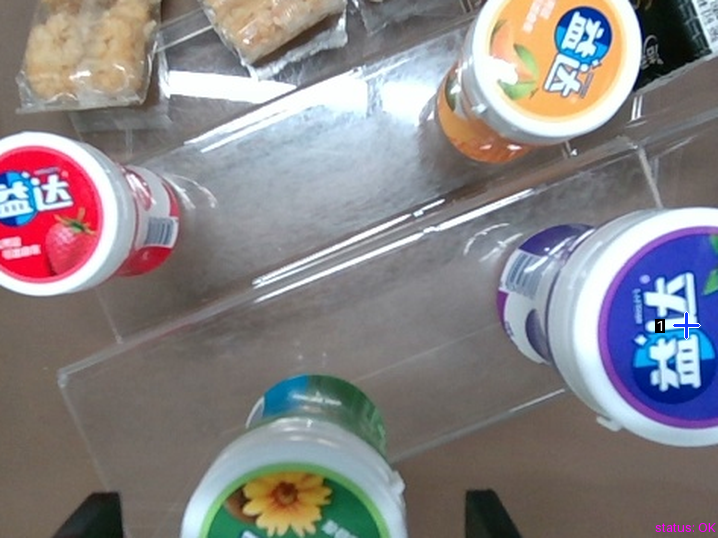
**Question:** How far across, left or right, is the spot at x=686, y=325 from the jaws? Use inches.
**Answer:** right: 3 inches

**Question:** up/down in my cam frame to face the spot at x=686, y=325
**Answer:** up

